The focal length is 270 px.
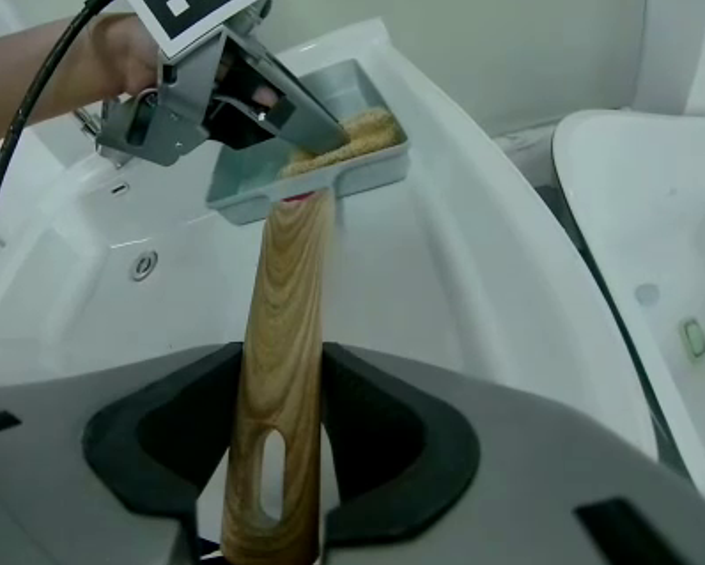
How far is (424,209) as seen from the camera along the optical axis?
182mm

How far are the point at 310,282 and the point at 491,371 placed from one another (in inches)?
3.79

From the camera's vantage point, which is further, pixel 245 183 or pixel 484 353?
pixel 245 183

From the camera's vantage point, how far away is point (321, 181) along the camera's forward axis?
7.20 inches

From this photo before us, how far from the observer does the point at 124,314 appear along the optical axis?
1.178 ft

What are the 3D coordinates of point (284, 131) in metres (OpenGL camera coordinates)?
(-0.042, 0.099, -0.155)

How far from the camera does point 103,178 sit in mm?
350

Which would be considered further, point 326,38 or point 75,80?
point 326,38

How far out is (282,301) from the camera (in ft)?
0.38

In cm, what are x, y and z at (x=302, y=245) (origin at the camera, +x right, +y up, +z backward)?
(-2.4, 1.7, -12.7)

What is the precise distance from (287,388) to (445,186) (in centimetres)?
15.6

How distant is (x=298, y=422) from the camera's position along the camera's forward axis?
0.321 feet

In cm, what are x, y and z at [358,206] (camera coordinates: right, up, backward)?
(0.6, 5.6, -19.7)

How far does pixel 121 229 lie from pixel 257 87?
50.8 centimetres

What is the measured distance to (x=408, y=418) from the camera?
7.2cm

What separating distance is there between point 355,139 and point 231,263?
0.863 feet

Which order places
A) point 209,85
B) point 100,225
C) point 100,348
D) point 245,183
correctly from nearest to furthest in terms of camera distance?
point 209,85 → point 245,183 → point 100,348 → point 100,225

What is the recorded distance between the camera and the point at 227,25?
0.08 m

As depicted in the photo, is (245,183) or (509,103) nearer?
(245,183)

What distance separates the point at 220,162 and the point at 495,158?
0.23 metres

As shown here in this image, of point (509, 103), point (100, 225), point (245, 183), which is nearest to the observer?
point (245, 183)

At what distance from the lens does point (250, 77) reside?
0.12 m

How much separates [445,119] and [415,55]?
403 mm
